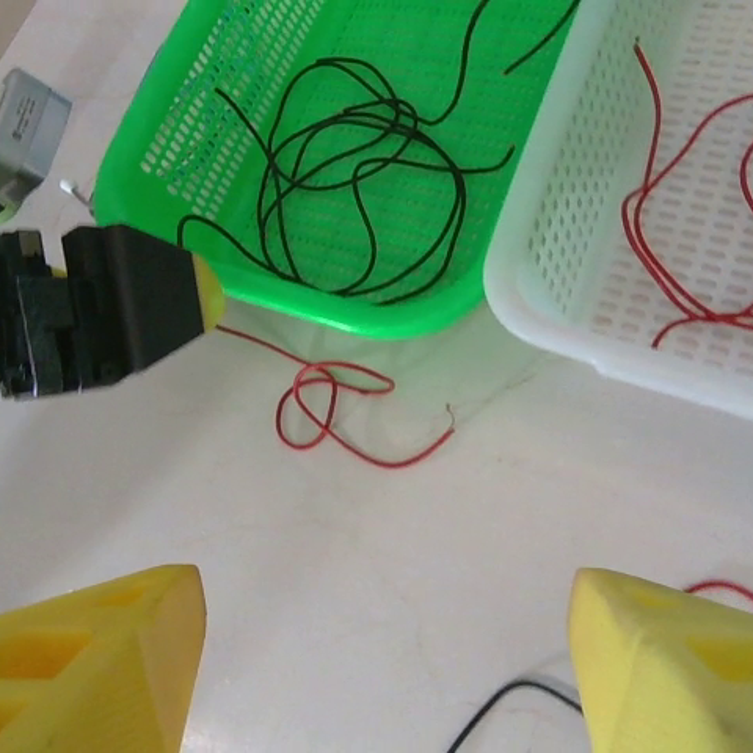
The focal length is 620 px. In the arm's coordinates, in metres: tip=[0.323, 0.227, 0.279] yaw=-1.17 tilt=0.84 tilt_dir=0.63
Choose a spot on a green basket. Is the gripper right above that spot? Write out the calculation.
Green basket: pixel (184, 157)
Where the gripper would land: (502, 598)
Offset right in the image ≈ -0.191 m
Offset up in the image ≈ 0.277 m
Image right, in the arm's axes = (cos(yaw), sin(yaw)) = (cos(-1.17), sin(-1.17)) = (0.390, -0.921)
Image up, in the arm's axes = (-sin(yaw), cos(yaw)) = (0.921, 0.390)
Move = offset right * image right + offset up * image up = -0.191 * (0.390, -0.921) + 0.277 * (0.921, 0.390) = (0.181, 0.284) m
Goal = tip + move = (0.323, 0.227) + (0.181, 0.284) = (0.504, 0.511) m
Length of the move = sqrt(0.181^2 + 0.284^2) = 0.337 m
Lined up (within 0.02 m)? 0.337 >= 0.02, so no
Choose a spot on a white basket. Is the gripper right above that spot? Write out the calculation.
White basket: pixel (567, 286)
Where the gripper would land: (502, 598)
Offset right in the image ≈ 0.047 m
Offset up in the image ≈ 0.166 m
Image right, in the arm's axes = (cos(yaw), sin(yaw)) = (cos(-1.17), sin(-1.17)) = (0.390, -0.921)
Image up, in the arm's axes = (-sin(yaw), cos(yaw)) = (0.921, 0.390)
Move = offset right * image right + offset up * image up = 0.047 * (0.390, -0.921) + 0.166 * (0.921, 0.390) = (0.171, 0.021) m
Goal = tip + move = (0.323, 0.227) + (0.171, 0.021) = (0.494, 0.248) m
Length of the move = sqrt(0.171^2 + 0.021^2) = 0.172 m
Lined up (within 0.02 m)? 0.172 >= 0.02, so no
